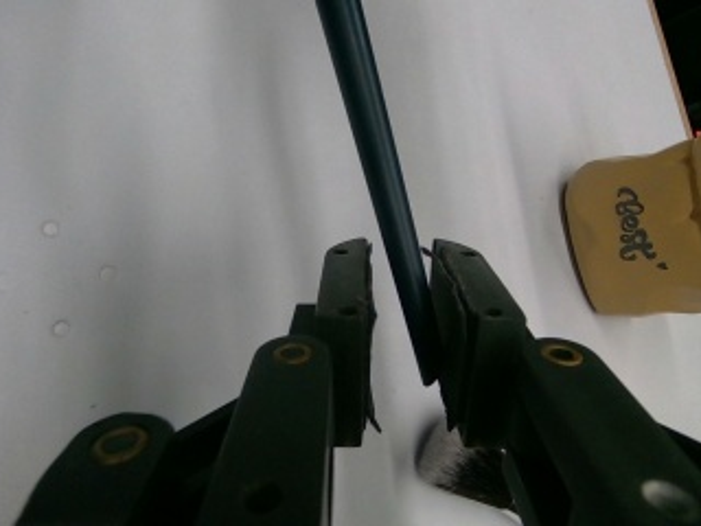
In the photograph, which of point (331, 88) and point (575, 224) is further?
point (575, 224)

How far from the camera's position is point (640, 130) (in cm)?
32.9

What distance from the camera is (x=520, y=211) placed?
0.21 metres

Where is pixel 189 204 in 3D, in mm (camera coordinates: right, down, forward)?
(-42, -15, 125)

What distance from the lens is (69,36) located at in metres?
0.12

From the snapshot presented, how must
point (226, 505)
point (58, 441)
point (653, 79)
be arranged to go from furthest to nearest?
point (653, 79) → point (58, 441) → point (226, 505)

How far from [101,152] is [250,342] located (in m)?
0.06

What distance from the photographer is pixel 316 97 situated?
0.525 ft

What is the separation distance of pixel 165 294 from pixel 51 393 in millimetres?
31

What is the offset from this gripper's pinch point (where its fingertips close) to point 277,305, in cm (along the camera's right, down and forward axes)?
(-3.1, 0.5, 2.1)

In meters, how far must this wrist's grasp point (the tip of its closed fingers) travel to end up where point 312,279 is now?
0.04

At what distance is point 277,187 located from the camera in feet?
0.47

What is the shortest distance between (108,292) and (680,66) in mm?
1573

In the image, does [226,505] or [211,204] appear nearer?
[226,505]

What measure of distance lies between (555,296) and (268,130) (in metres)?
0.15

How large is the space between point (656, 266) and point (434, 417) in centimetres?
12.0

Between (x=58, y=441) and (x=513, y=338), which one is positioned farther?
(x=58, y=441)

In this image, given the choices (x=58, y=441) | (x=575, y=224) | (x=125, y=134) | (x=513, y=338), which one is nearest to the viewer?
(x=513, y=338)

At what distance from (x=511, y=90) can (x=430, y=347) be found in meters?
0.19

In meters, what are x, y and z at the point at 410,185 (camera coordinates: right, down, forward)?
(0.022, -0.029, 0.177)

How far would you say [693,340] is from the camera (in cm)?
29.2

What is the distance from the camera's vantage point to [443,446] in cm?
14.1

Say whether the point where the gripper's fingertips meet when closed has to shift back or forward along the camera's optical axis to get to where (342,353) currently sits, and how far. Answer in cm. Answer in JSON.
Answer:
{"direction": "back", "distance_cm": 3.9}

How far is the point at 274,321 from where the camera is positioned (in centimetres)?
13.2

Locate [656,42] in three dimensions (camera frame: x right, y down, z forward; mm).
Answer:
(262, -189, 400)

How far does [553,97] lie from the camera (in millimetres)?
262

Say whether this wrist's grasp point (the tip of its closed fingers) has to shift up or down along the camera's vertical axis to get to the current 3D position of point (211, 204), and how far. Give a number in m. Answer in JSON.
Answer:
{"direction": "up", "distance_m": 0.022}
